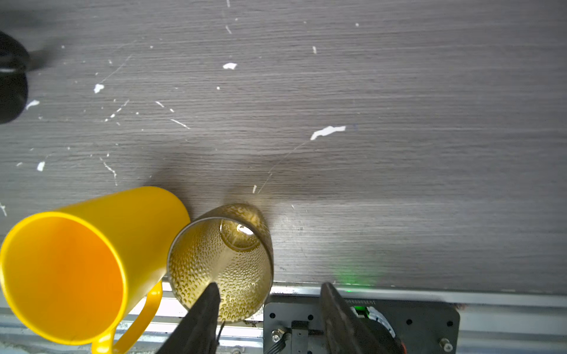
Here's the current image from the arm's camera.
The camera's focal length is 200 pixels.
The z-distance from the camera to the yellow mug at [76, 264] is 0.154 m.
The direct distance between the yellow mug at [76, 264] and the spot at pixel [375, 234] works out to 0.259 m.
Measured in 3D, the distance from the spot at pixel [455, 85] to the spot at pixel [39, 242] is 0.342 m.
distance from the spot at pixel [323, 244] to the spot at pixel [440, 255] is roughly 0.116 m
